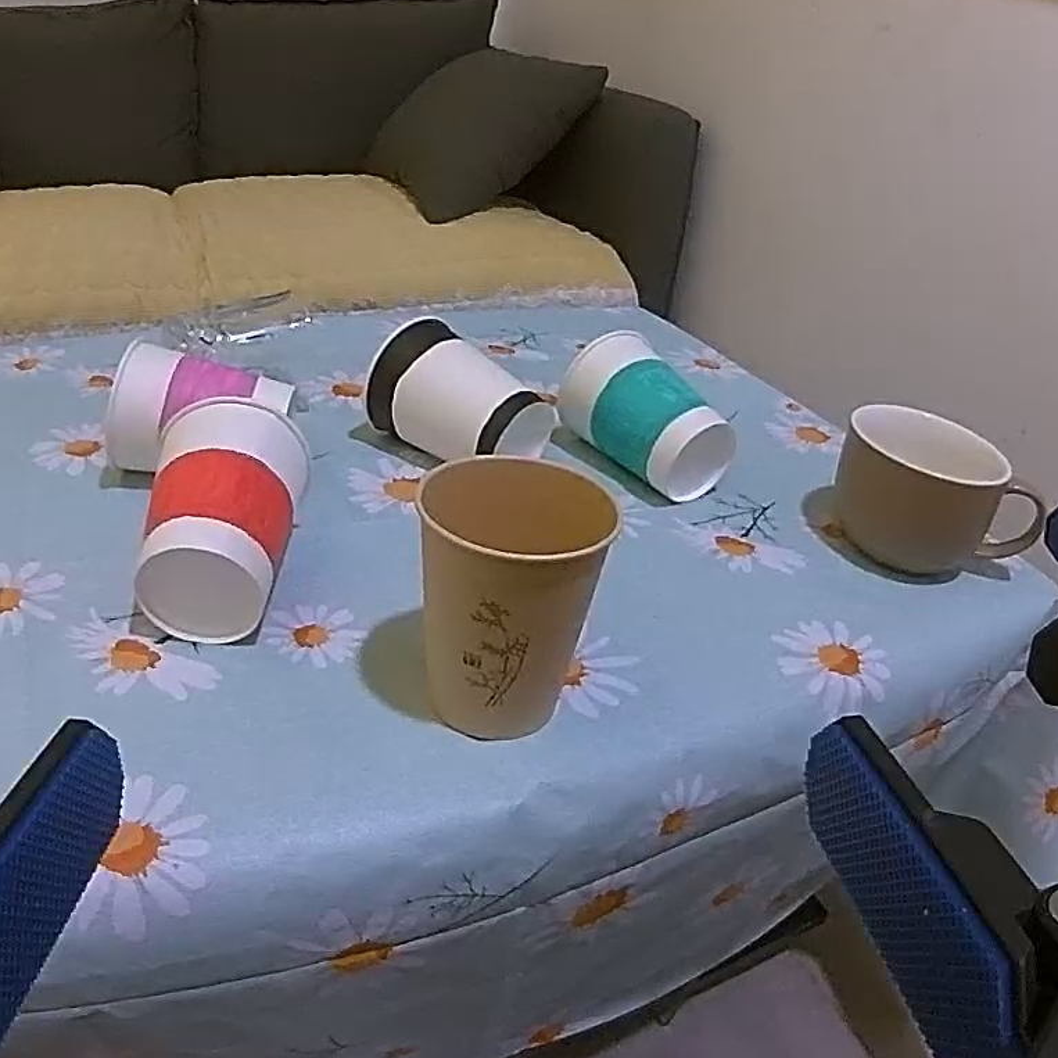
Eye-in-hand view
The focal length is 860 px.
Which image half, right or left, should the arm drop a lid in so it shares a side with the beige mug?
right
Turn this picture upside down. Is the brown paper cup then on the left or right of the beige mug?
right
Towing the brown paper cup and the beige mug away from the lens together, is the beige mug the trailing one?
no
